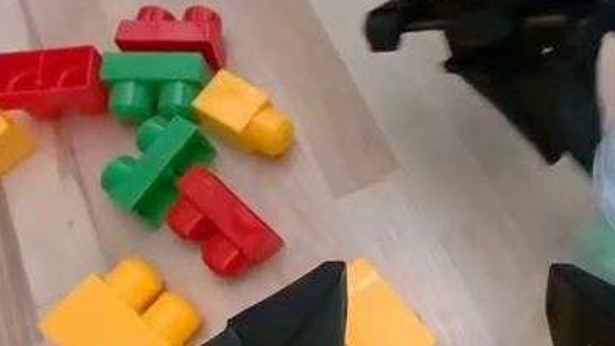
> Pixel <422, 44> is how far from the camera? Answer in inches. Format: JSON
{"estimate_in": 15.2}
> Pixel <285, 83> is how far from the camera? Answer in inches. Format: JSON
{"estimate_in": 15.3}
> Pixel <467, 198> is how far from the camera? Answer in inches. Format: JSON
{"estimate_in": 13.2}
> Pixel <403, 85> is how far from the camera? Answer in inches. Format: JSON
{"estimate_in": 14.8}
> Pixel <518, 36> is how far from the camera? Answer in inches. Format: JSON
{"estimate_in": 9.0}
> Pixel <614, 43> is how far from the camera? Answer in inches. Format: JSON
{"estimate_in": 14.4}
